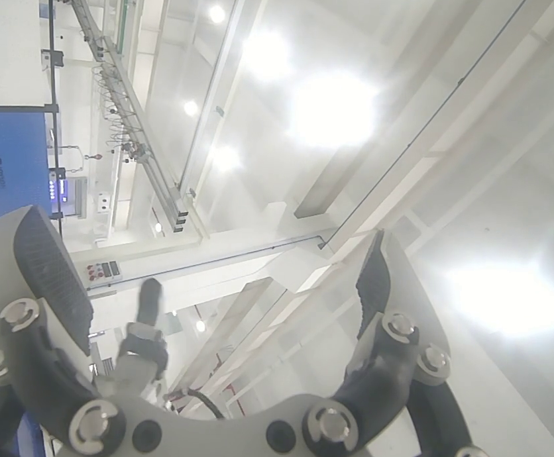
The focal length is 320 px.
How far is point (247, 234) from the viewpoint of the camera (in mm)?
5455

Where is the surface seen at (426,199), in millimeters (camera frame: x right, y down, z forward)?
(2305, -454, 5347)

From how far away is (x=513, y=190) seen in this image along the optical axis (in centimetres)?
452.8

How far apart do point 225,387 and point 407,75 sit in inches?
330.60

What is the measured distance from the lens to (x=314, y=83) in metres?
4.678

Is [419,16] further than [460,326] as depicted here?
No

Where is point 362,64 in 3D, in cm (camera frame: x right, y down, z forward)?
(116.6, -223.1, 443.8)

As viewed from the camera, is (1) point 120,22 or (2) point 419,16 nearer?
(2) point 419,16

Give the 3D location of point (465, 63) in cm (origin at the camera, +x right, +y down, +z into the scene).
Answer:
(231.7, -203.4, 413.5)

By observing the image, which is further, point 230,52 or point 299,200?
point 299,200

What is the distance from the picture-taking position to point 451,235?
5.137m

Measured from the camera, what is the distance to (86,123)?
5.168m

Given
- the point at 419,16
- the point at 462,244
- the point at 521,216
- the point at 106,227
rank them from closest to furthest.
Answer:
the point at 419,16, the point at 521,216, the point at 462,244, the point at 106,227

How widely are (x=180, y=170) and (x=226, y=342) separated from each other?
4.950 meters

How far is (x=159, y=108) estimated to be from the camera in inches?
230.58

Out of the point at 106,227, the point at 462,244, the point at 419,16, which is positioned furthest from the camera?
the point at 106,227

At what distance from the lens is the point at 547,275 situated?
4370 mm

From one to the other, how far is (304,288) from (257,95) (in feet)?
10.948

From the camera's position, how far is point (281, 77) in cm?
469.4

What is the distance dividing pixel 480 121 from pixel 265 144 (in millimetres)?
2973

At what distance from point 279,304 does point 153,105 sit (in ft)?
15.335

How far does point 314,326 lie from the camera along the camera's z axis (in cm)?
701.5

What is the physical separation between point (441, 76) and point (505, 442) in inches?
197.10
